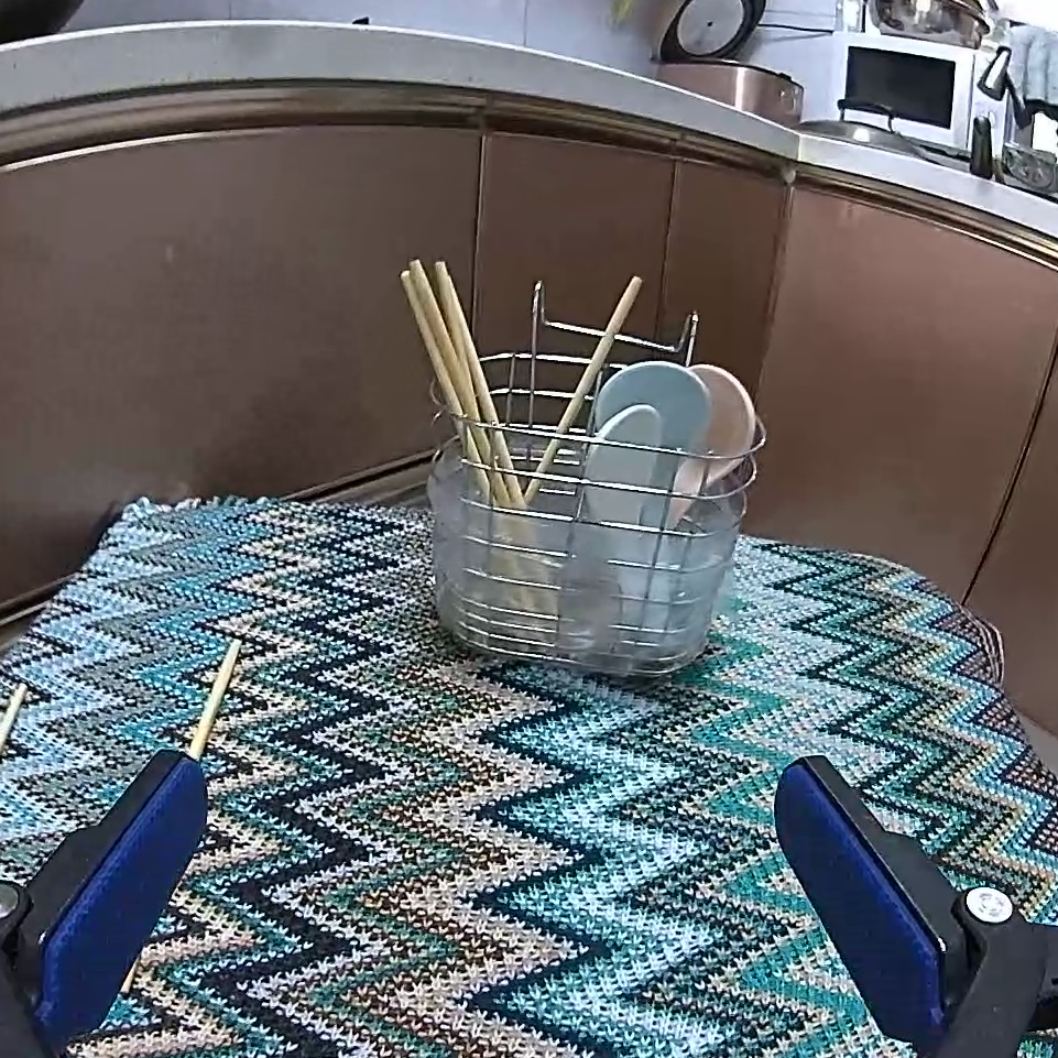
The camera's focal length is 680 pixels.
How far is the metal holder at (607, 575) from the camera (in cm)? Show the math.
True span ≈ 14.2 cm
Opposite edges: (439, 449), (739, 530)
Span in pixels = √((739 − 439)² + (530 − 449)²) = 311 px
Distance from the camera = focal length × true span ÷ span in pixels = 680 × 14.2 ÷ 311 = 31.0 cm
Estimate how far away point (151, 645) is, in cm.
33.7
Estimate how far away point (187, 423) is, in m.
0.456
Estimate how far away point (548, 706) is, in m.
0.317
